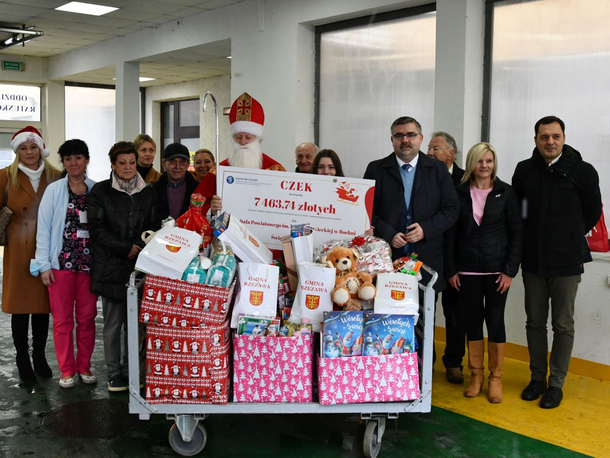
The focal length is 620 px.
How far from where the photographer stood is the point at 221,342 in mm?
2725

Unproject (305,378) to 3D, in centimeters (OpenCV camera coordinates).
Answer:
(0, 66, 272)

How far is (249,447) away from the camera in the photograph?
3074 millimetres

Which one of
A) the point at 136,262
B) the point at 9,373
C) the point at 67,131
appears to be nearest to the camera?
the point at 136,262

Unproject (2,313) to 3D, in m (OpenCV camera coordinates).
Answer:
(-2.94, 0.82, 5.91)

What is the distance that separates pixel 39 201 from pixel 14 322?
2.66ft

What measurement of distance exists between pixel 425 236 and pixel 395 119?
2590mm

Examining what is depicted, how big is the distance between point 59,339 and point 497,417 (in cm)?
270

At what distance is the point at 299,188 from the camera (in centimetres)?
316

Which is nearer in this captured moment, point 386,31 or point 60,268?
point 60,268

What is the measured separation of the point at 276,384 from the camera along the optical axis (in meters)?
2.72

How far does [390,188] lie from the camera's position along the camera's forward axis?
3.51m

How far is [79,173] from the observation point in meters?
3.77

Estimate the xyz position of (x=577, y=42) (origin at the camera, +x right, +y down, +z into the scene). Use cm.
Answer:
(194, -132, 442)

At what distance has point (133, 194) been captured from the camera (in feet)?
12.1

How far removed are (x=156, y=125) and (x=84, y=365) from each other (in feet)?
30.1

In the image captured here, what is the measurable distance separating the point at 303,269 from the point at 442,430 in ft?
4.28

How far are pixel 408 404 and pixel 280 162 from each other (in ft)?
13.7

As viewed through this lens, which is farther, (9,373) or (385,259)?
(9,373)

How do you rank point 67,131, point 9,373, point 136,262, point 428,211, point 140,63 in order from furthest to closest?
point 67,131 → point 140,63 → point 9,373 → point 428,211 → point 136,262

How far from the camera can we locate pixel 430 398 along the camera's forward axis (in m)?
2.80

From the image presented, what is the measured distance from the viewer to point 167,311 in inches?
106
